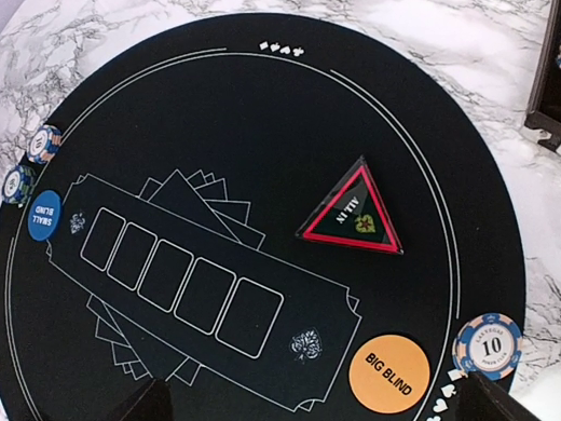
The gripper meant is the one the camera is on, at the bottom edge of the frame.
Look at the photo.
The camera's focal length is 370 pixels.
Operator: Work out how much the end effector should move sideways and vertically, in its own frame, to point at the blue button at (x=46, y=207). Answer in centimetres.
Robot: left 24.8 cm; down 3.3 cm
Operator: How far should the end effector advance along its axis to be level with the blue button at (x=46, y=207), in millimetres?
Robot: 199 mm
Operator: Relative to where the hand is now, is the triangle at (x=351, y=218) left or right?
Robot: right
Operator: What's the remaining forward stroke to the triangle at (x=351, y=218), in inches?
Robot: 5.9 in
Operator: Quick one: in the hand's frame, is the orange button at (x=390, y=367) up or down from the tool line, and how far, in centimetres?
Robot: down 8.7 cm
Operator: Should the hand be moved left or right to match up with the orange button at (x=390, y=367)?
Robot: right
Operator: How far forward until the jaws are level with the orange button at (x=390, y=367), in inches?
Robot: 3.4 in
